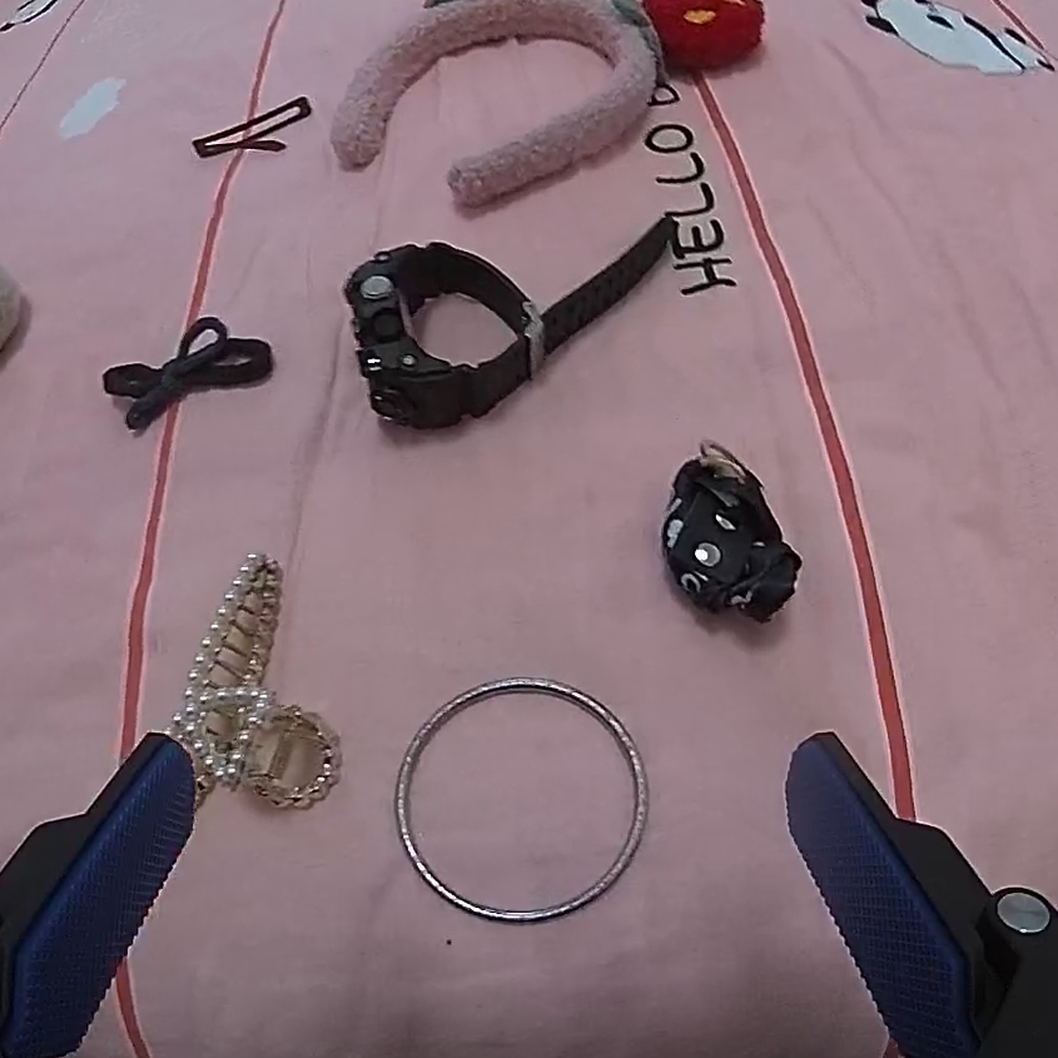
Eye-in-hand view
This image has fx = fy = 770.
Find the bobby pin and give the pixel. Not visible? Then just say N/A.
(249,130)
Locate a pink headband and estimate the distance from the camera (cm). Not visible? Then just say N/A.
(498,82), 34 cm
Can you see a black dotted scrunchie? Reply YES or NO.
YES
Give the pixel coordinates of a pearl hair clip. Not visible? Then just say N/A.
(249,699)
